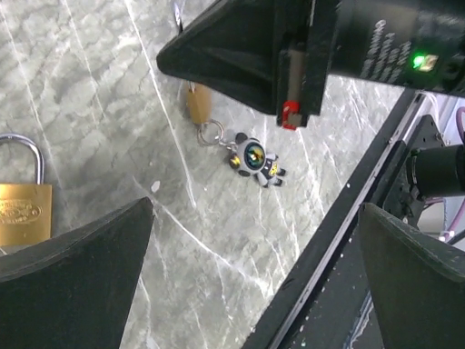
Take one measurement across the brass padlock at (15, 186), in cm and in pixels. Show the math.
True span: about 5.8 cm
Edges: (15, 134), (15, 244)
Span in pixels = 244 - 134 = 110 px
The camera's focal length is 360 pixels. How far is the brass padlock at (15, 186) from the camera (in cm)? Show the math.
Distance = focal length * true span / span in pixels = 360 * 5.8 / 110 = 19.0 cm
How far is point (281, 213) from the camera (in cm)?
30.9
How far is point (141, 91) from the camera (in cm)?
23.9
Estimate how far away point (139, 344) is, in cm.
21.8
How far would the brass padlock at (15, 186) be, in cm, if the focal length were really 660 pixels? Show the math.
Distance = focal length * true span / span in pixels = 660 * 5.8 / 110 = 34.8 cm
